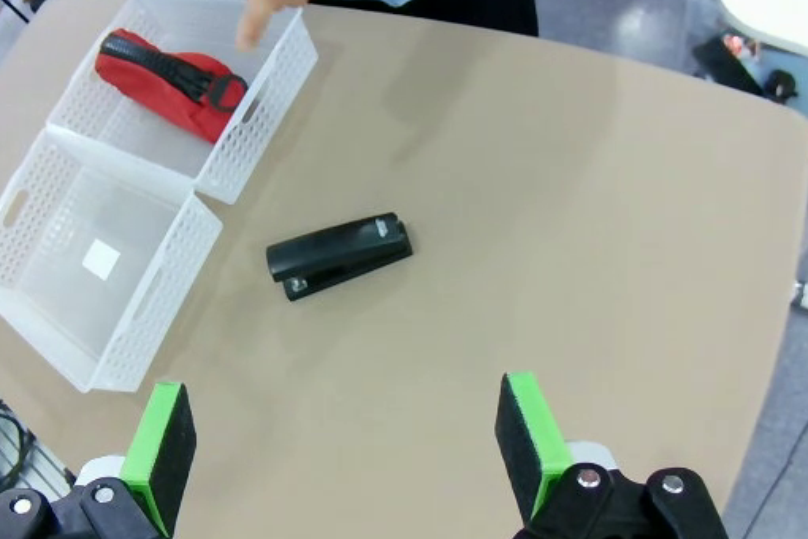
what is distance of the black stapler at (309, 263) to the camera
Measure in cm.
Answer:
approximately 46.4cm
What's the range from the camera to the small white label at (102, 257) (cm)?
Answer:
approximately 61.8cm
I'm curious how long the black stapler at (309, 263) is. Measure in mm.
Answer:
approximately 113mm
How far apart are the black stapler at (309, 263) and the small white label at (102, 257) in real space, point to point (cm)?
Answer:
approximately 29.0cm
